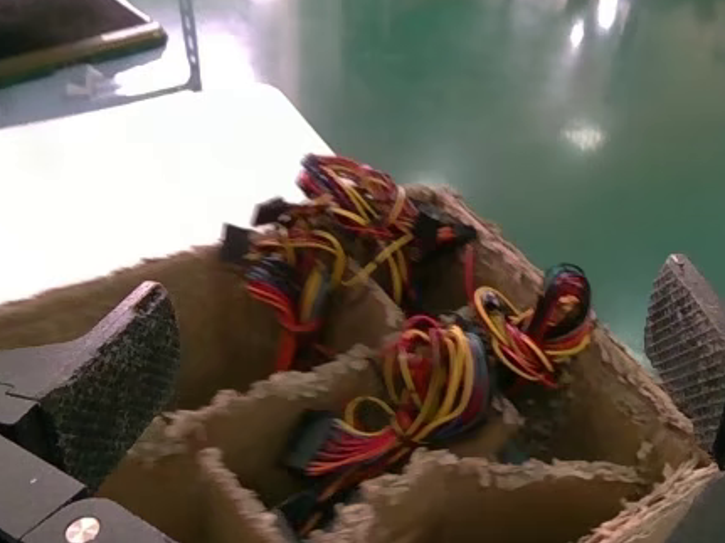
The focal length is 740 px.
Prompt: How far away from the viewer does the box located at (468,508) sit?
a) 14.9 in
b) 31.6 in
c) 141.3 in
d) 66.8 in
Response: a) 14.9 in

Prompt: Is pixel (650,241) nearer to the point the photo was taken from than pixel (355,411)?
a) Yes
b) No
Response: b) No

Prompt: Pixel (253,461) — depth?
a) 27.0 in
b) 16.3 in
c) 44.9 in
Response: b) 16.3 in

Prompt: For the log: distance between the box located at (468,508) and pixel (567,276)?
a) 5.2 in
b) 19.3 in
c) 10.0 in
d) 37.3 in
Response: a) 5.2 in

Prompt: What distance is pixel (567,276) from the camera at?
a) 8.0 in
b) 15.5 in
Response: b) 15.5 in

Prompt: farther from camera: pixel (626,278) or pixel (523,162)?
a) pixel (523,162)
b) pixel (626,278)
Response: a) pixel (523,162)

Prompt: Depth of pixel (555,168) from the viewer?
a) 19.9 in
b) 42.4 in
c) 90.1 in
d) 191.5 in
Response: c) 90.1 in

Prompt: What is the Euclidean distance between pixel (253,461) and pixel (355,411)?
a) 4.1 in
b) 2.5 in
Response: b) 2.5 in

